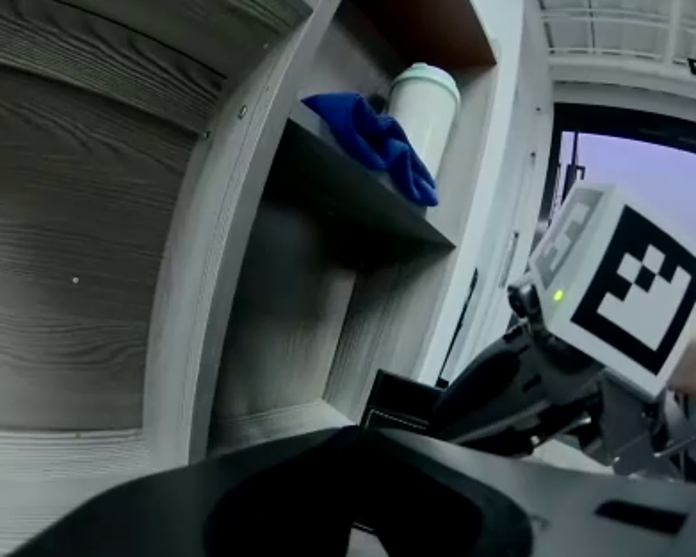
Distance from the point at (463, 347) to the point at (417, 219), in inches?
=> My estimate is 63.4 in.
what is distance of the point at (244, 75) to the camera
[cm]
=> It's about 15.0 cm away.
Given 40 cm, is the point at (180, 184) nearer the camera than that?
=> yes
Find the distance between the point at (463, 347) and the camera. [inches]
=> Roughly 63.5 in.
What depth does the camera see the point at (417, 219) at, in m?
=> It's roughly 0.241 m from the lens.
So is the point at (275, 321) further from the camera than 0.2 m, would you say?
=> yes
